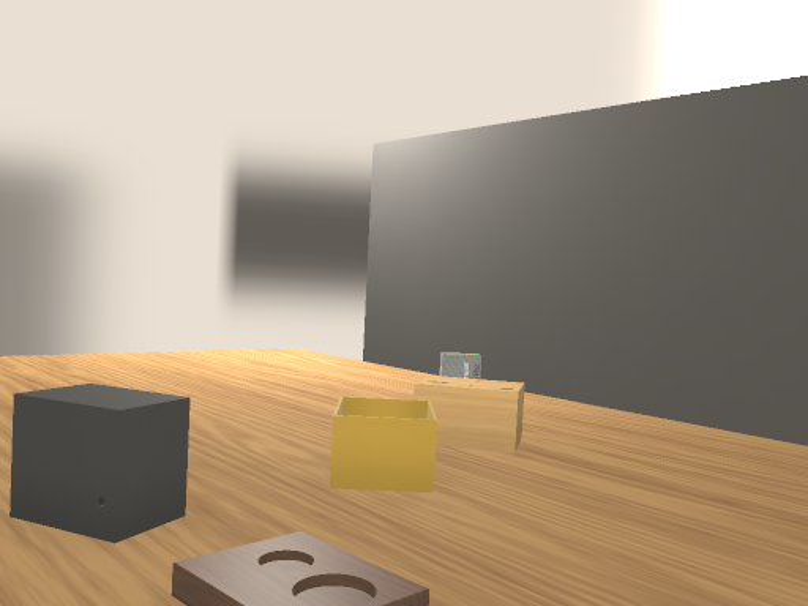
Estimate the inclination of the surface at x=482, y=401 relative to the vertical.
0 deg
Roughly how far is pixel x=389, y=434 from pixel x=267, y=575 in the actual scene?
21.8 cm
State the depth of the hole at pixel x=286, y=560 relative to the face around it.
0.5 cm
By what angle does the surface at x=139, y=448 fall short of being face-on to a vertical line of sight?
90 deg
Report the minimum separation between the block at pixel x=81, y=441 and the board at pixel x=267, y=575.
8.3 cm
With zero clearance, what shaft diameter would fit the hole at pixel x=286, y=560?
2.8 cm
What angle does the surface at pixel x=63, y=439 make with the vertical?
0 deg
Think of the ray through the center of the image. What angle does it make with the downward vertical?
88 deg
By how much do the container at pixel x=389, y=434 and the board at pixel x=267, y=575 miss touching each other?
14.5 cm
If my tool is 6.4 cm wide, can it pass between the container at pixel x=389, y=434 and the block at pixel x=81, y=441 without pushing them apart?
yep
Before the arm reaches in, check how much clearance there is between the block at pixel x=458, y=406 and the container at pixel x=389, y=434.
7.2 cm
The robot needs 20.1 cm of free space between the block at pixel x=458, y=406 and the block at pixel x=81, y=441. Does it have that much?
yep
